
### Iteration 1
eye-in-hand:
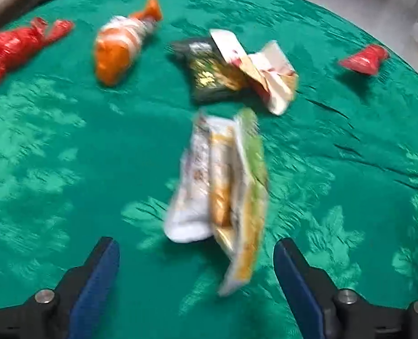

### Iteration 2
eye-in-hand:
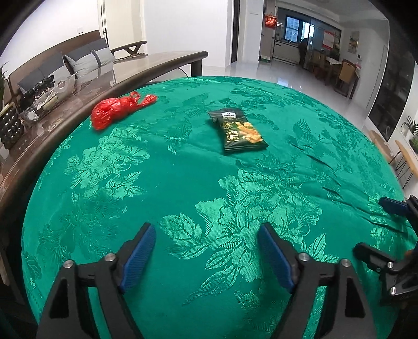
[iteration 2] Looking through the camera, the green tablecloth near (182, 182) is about 14.6cm away.
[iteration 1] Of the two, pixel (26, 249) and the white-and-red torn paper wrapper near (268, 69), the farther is the white-and-red torn paper wrapper near (268, 69).
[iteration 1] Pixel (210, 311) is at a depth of 13.2cm.
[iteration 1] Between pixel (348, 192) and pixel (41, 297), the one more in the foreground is pixel (41, 297).
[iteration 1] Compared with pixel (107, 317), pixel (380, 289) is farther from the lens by 2.3cm.
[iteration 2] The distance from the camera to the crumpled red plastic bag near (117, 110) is 21.1cm.
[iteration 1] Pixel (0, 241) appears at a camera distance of 13.1cm.
